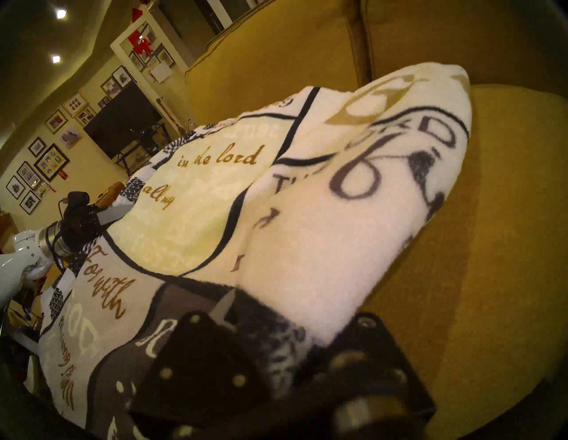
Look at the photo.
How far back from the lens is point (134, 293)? 20.3 cm
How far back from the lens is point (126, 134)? 360.9 cm
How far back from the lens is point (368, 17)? 33.2 cm
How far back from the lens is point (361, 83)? 39.9 cm
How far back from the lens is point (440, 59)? 26.6 cm
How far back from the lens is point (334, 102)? 32.9 cm
